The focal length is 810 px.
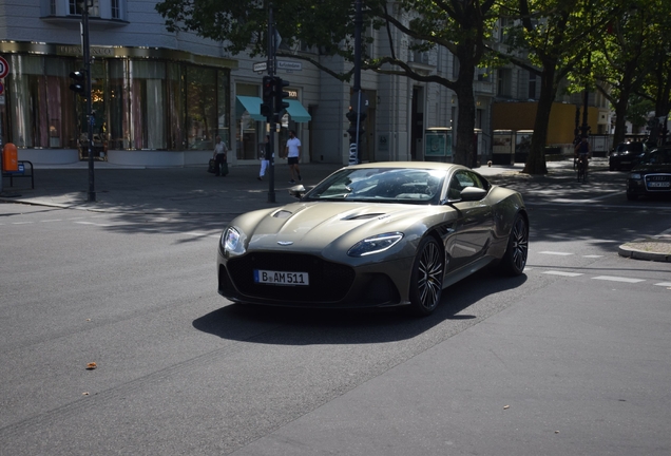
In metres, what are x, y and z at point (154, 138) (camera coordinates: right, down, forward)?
(-7.36, -3.62, 33.06)

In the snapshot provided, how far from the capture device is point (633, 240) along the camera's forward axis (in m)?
13.4

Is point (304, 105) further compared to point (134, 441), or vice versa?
point (304, 105)

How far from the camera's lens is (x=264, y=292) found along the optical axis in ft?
22.7

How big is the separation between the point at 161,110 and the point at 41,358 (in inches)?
1117

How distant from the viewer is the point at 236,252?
7031mm

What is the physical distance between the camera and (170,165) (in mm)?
33469

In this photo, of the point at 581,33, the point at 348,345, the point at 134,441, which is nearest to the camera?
the point at 134,441

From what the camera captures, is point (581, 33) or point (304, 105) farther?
point (304, 105)

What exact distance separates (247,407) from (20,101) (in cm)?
2981

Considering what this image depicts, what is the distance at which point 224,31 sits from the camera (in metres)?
29.0

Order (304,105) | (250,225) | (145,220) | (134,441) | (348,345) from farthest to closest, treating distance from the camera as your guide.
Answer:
(304,105)
(145,220)
(250,225)
(348,345)
(134,441)

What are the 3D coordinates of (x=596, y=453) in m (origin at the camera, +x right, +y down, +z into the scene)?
(1.31, 1.13, 4.08)

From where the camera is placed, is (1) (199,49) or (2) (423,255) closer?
(2) (423,255)

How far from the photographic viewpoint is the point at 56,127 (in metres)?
32.1

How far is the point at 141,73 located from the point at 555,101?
44.4 meters

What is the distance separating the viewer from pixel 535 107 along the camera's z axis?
63.1m

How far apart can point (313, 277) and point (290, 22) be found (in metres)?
22.5

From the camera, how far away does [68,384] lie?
5203mm

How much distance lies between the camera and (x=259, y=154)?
134 ft

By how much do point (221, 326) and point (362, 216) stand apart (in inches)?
62.1

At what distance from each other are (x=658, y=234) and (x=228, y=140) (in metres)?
26.1

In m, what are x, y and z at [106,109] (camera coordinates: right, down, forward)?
(-9.29, -4.81, 32.94)
